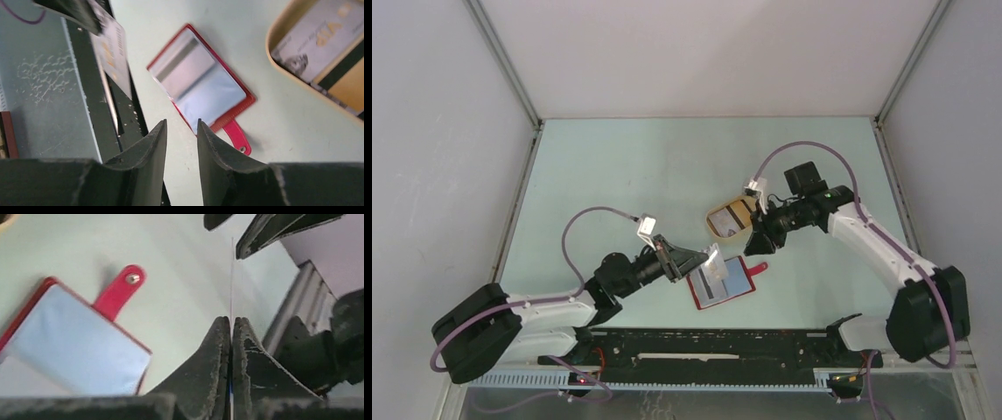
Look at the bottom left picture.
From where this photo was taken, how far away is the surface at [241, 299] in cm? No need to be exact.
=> 50
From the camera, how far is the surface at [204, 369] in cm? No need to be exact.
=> 10
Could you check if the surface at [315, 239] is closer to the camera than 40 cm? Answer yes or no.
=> no
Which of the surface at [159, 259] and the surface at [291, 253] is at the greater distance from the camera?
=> surface at [291, 253]
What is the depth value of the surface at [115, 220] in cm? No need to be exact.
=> 39
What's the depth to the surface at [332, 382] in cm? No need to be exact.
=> 45
